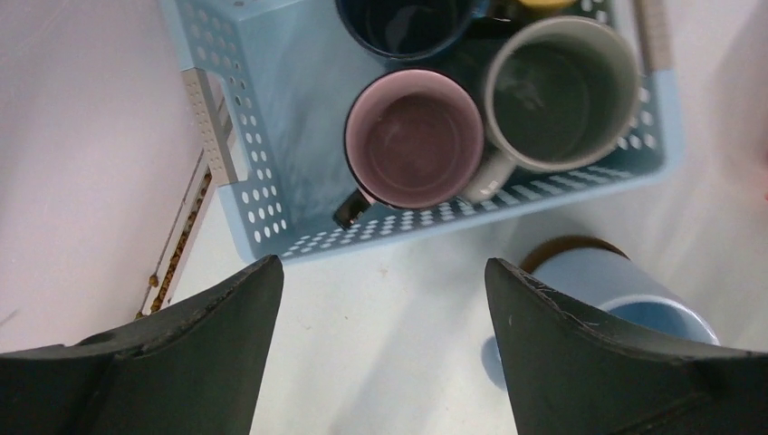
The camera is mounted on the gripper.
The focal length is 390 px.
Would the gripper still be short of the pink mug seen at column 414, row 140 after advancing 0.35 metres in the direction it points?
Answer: No.
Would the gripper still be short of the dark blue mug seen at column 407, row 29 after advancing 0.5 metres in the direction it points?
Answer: No.
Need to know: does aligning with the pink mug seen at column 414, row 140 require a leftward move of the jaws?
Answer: No.
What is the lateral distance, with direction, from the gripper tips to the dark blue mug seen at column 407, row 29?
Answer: 1.8 centimetres to the right.
